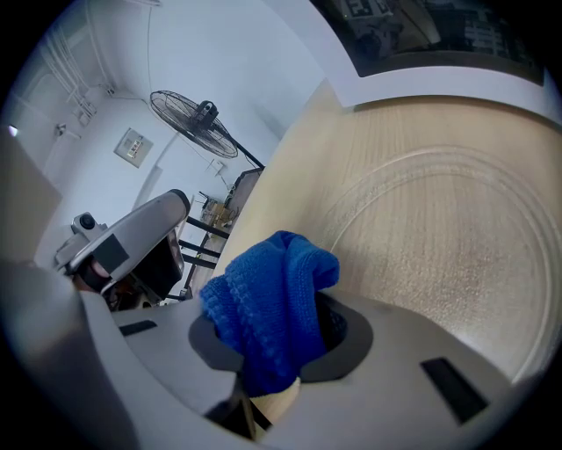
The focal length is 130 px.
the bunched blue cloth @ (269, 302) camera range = 0.06 metres
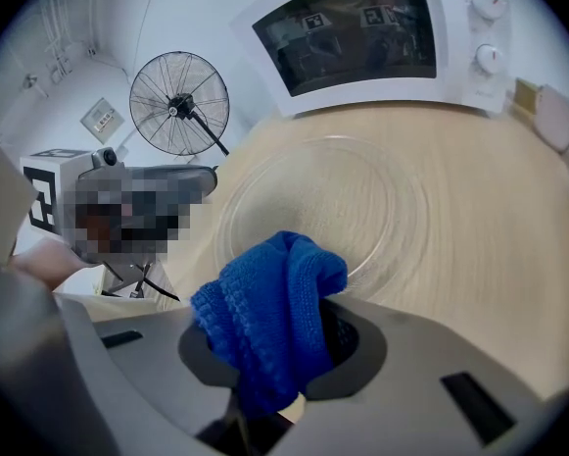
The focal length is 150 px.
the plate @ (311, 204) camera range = 0.16 metres
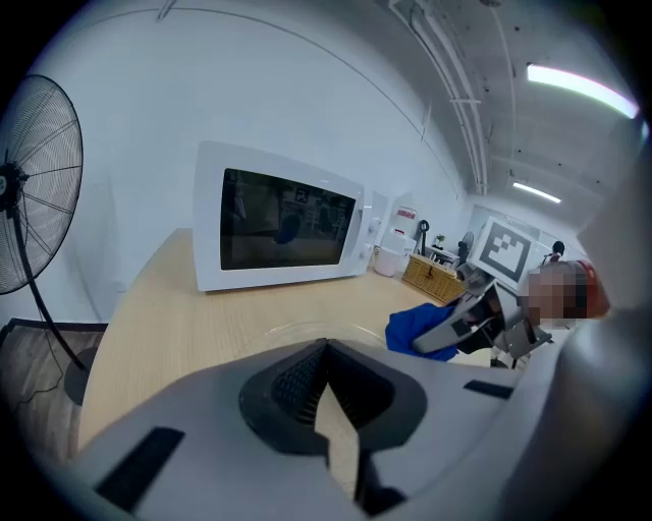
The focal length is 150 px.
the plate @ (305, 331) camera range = 0.23 metres
